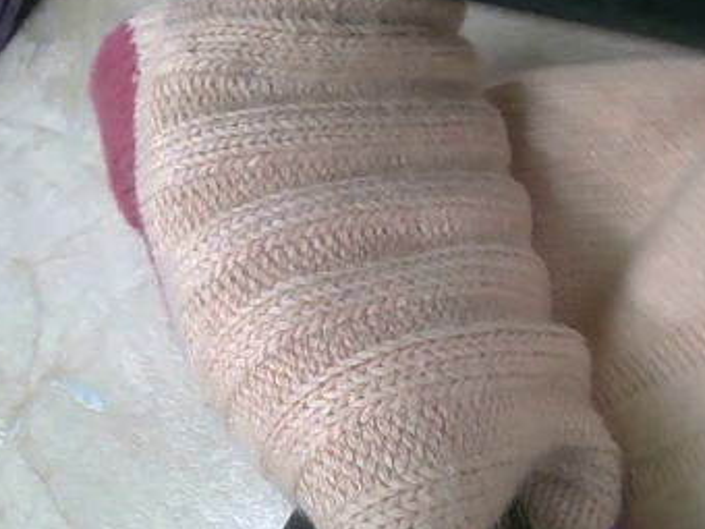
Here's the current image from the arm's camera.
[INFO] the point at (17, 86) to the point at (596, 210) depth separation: 0.10 m.
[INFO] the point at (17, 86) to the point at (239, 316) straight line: 0.16 m.
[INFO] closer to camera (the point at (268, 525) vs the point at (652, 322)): The point at (652, 322).
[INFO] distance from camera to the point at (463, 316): 0.08 m.
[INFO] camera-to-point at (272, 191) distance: 0.09 m.
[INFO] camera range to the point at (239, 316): 0.08 m.
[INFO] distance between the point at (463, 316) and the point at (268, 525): 0.06 m.
